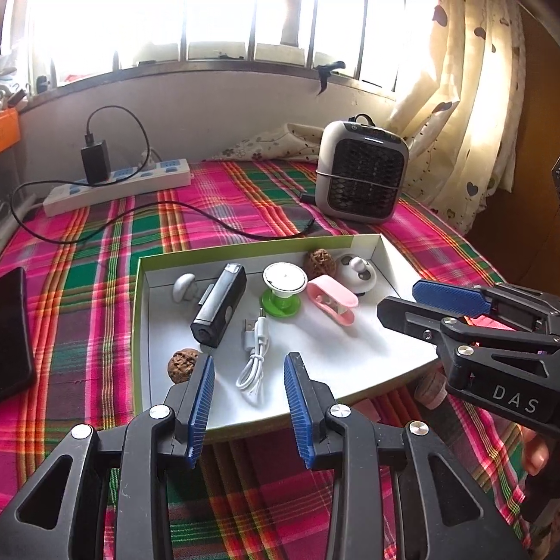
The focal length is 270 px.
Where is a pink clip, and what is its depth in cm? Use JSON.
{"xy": [328, 294], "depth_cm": 20.4}
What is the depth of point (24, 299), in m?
0.20
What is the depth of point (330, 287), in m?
0.21
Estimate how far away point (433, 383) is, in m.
0.15
